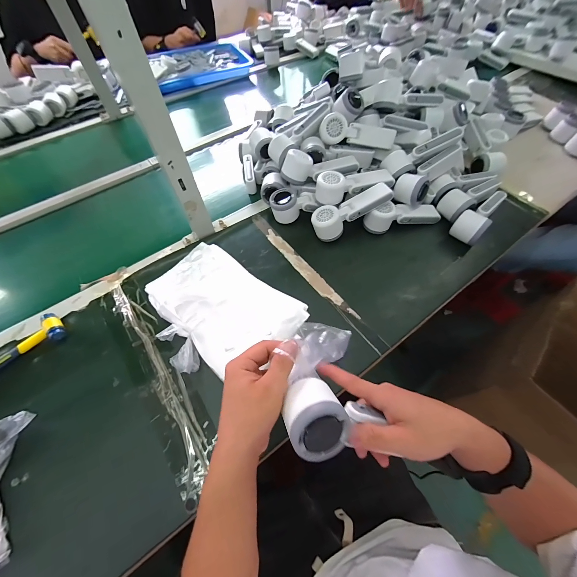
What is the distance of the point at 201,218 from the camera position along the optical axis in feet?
1.732

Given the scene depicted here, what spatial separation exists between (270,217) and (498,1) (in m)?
1.369

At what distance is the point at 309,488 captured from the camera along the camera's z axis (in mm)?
477

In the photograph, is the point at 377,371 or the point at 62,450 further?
the point at 377,371

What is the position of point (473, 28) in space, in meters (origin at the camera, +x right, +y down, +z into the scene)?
(0.723, -1.014, 1.027)

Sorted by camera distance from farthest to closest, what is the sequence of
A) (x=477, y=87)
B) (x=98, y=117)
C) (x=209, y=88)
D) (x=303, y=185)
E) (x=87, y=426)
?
(x=209, y=88)
(x=98, y=117)
(x=477, y=87)
(x=303, y=185)
(x=87, y=426)

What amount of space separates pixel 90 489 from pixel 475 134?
3.441 feet

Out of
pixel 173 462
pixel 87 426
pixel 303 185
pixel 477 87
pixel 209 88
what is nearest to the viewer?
pixel 173 462

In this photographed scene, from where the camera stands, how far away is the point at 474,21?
3.424 feet

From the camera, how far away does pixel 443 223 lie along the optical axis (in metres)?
0.579

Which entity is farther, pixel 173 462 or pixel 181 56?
pixel 181 56

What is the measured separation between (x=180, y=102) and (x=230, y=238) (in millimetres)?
787

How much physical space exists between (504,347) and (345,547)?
114.7 cm

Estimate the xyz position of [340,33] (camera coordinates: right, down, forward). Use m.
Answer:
(0.215, -1.056, 1.091)

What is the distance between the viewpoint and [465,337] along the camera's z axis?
1.288 metres

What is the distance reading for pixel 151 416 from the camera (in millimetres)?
400

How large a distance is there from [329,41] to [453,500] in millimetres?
1586

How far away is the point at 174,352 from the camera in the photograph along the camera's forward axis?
43.9cm

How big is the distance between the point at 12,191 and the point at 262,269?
1.873 meters

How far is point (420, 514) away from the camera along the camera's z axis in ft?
1.485

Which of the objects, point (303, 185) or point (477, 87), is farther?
point (477, 87)

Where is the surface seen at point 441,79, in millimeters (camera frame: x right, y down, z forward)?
(389, -531, 669)

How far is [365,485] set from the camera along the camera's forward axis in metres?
0.469
